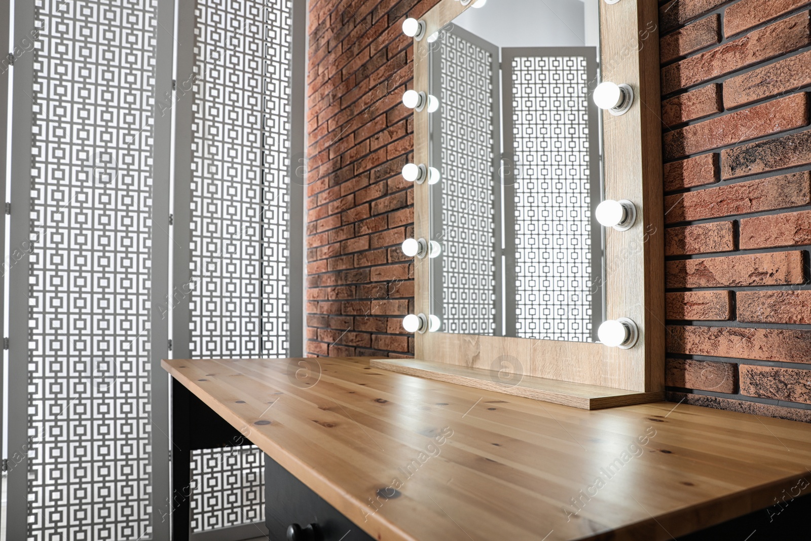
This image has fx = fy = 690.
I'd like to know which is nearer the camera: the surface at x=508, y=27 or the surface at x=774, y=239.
The surface at x=774, y=239.
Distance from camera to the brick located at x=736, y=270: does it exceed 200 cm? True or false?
False.
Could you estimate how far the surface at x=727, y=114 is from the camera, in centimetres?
92.3 cm.
